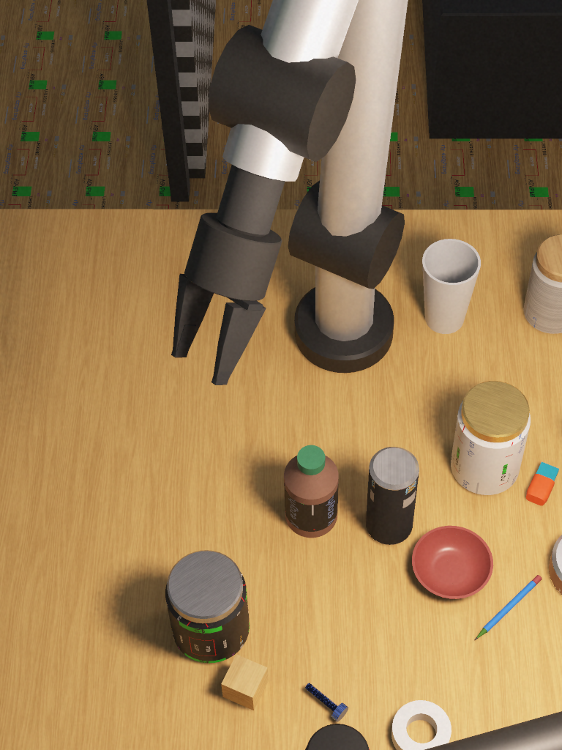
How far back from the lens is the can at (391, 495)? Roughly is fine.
It's roughly 1.6 metres from the lens.
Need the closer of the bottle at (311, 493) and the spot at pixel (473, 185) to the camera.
The bottle at (311, 493).
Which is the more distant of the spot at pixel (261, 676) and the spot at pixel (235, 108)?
The spot at pixel (261, 676) is deeper.
